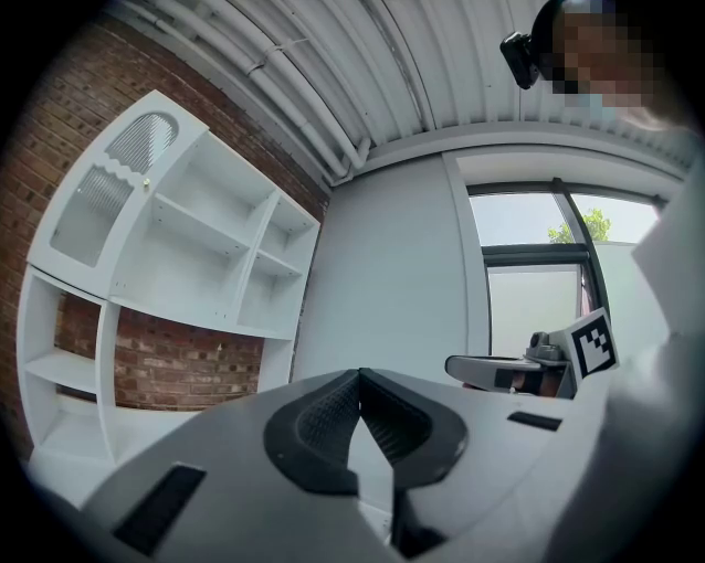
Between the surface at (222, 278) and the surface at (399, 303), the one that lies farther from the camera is the surface at (399, 303).
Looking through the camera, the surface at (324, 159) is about 42 in away.
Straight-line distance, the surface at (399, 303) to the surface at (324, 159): 44 in.
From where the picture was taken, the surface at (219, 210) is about 24 in away.
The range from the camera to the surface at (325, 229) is 54 in.
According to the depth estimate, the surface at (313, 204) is 51 in from the camera.
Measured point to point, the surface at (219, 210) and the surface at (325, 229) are 34 in apart.
